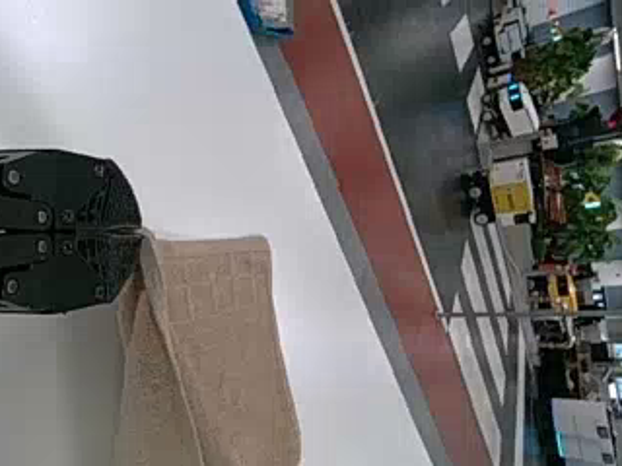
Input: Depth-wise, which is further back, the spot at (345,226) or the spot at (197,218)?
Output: the spot at (345,226)
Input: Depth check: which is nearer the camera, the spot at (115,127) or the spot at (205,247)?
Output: the spot at (115,127)
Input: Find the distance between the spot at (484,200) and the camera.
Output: 5495 millimetres
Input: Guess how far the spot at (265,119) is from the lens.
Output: 487 millimetres
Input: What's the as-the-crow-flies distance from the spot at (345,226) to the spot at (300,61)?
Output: 947 millimetres
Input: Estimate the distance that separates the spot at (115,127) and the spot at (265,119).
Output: 200 millimetres
